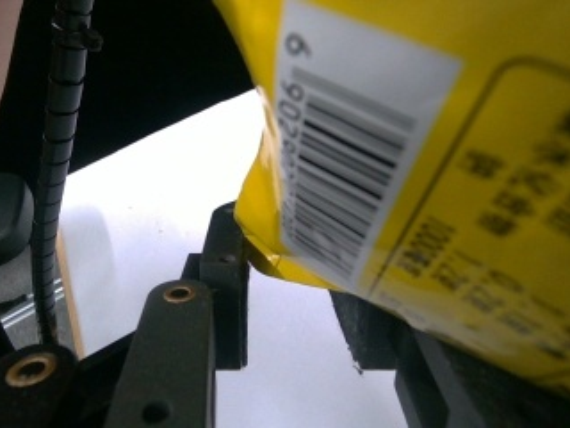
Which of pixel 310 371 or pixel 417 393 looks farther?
pixel 310 371

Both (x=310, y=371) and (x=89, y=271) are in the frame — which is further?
(x=89, y=271)

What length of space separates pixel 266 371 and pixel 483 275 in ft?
0.55

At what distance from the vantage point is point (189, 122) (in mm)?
366

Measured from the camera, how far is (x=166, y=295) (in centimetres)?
7.1

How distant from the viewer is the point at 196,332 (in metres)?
0.06

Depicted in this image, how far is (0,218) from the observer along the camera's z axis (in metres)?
0.21

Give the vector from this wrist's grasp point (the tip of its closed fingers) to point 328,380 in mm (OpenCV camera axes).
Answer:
(20, 74, 75)

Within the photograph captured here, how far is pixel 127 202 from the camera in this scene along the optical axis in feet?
1.00

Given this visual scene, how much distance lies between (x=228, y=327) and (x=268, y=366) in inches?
5.05

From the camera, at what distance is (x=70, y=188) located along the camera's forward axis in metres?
0.33

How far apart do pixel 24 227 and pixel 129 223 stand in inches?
3.12

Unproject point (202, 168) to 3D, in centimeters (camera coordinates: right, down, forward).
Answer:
(-6.9, -3.7, 31.6)

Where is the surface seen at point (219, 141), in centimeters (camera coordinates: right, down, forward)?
(-5.7, -6.3, 33.5)

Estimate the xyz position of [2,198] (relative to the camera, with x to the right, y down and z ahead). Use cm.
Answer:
(-17.2, -0.9, 22.3)

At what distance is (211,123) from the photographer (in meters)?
0.36

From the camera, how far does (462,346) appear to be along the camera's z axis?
0.208 feet

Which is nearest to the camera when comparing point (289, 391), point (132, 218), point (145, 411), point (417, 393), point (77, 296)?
point (145, 411)

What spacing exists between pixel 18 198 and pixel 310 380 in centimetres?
20.1

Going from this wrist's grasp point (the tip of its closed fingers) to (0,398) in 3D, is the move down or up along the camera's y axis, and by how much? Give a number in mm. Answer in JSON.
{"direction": "down", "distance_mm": 20}

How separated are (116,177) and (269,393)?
0.23 metres

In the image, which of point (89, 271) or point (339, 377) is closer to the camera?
point (339, 377)

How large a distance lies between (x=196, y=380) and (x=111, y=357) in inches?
0.91

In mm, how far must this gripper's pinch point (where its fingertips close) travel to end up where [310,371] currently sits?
107

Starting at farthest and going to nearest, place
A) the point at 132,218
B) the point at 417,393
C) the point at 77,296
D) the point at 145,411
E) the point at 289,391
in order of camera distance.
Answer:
the point at 132,218 → the point at 77,296 → the point at 289,391 → the point at 417,393 → the point at 145,411

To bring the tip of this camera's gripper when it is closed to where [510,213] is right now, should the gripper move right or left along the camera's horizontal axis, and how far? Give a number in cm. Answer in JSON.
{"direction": "right", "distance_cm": 2.3}

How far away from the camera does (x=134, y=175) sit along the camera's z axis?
326 millimetres
